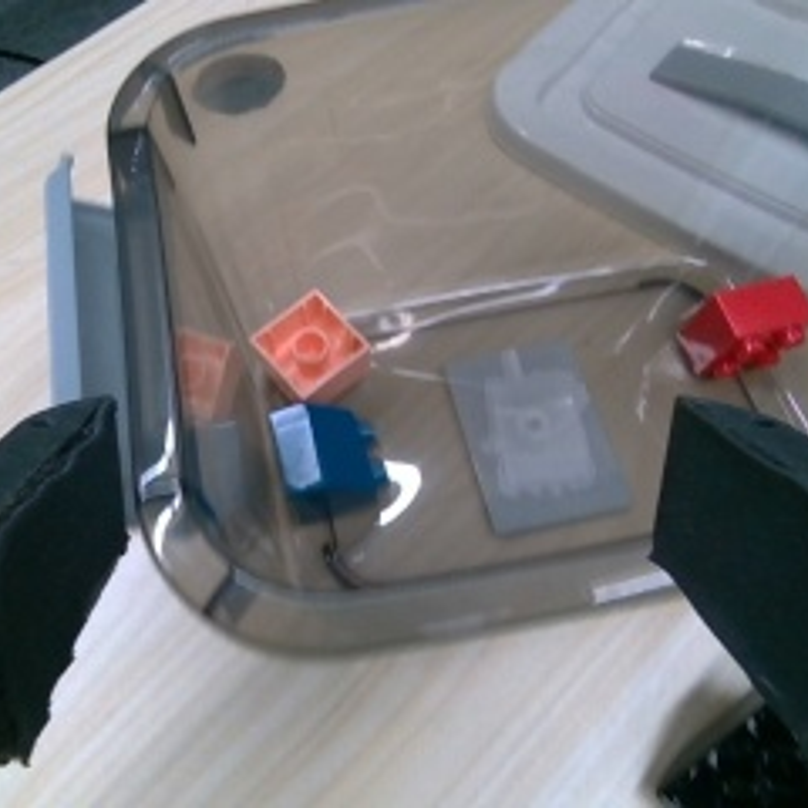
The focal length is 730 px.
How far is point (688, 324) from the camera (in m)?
0.277
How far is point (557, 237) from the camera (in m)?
0.314
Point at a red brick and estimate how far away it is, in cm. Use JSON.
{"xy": [749, 321], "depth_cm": 25.2}
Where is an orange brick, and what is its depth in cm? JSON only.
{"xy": [311, 345], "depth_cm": 26.9}
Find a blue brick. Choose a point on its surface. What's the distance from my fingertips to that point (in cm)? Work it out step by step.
Where the fingertips would meet: pixel (391, 452), depth ≈ 11.4 cm
Blue brick: pixel (328, 456), depth ≈ 23.8 cm
Ahead = object depth − fingertip depth = 23.8 − 11.4 = 12.4 cm
Right of the fingertips ≈ -1.0 cm
Down from the fingertips ≈ 0.9 cm
Total distance = √(ahead² + right² + down²) = √(12.4² + (-1.0)² + 0.9²) = 12.5 cm
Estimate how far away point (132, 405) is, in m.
0.148
